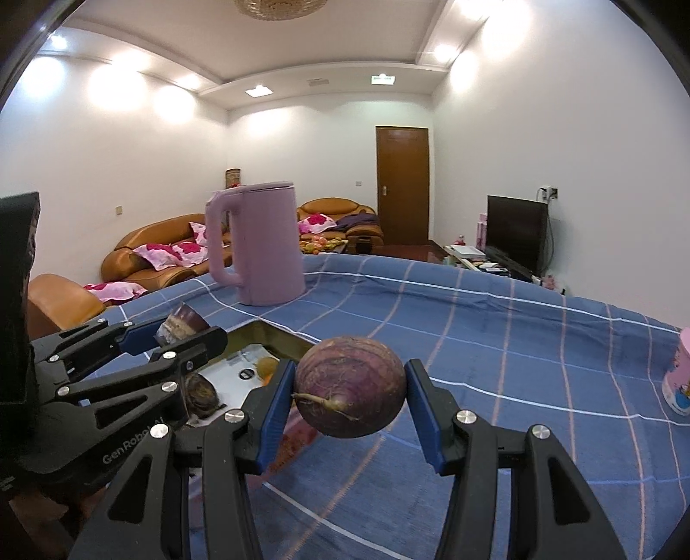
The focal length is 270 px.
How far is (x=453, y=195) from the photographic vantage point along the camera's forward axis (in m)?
3.202

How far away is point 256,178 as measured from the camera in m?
4.087

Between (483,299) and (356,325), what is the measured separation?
0.195 m

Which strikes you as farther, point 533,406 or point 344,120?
point 344,120

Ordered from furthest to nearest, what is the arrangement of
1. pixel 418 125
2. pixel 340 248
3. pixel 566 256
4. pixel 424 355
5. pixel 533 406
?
pixel 418 125, pixel 340 248, pixel 566 256, pixel 424 355, pixel 533 406

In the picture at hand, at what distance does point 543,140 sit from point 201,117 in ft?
14.380

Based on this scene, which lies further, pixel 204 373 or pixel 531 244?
pixel 531 244

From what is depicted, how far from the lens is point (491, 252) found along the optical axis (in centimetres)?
188.1

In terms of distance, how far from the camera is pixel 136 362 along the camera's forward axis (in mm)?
275

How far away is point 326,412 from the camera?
0.299ft

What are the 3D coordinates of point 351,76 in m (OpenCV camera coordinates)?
(0.052, -3.271, 2.933)

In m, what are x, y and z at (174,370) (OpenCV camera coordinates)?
(-0.085, 0.036, 0.105)

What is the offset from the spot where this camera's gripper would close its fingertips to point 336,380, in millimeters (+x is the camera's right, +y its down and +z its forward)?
(-6, -5, -34)

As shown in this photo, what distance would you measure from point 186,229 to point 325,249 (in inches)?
70.22

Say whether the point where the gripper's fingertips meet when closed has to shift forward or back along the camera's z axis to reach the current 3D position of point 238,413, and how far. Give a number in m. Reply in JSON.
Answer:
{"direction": "back", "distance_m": 0.055}

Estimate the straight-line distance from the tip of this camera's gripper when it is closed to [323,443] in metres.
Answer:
0.110

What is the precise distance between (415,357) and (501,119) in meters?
2.381

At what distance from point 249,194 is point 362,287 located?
25.3 cm

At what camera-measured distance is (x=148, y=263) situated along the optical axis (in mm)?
1930

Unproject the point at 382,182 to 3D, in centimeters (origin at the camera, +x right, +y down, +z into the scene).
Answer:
(56.6, -189.4, 408.8)

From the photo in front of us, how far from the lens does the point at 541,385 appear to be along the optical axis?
22.9cm

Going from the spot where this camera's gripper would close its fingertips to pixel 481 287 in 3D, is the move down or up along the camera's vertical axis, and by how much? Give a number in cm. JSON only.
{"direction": "up", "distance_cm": 5.0}

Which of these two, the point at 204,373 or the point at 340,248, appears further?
the point at 340,248

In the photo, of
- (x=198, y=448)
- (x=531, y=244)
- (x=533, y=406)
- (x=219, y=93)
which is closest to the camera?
(x=198, y=448)

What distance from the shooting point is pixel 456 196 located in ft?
9.955

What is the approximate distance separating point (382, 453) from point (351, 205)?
4.046 metres

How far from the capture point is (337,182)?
13.416 feet
